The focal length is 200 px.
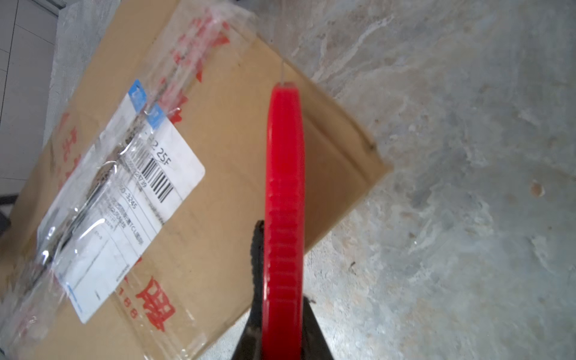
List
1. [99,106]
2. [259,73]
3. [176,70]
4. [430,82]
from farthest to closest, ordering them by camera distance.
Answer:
[430,82] → [99,106] → [176,70] → [259,73]

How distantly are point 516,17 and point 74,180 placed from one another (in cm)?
35.8

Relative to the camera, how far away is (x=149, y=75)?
0.13 metres

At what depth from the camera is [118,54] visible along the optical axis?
0.479 ft

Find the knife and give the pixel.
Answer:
(285, 202)

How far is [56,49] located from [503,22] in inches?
28.66

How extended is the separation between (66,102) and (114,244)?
1.563 feet

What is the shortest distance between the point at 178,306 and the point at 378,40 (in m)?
0.26

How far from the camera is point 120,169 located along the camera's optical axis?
13.2 centimetres

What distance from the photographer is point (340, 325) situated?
19.4 cm

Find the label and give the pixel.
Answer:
(133, 202)

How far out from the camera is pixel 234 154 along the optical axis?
0.327ft

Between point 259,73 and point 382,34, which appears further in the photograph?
point 382,34

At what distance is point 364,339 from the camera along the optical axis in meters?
0.19

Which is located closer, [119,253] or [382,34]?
[119,253]

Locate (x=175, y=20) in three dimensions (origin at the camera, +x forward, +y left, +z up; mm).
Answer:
(121, 61, 98)

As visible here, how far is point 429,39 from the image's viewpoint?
179 mm

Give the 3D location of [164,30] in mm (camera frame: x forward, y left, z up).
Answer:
(125, 70, 95)

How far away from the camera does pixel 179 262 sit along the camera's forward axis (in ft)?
0.36
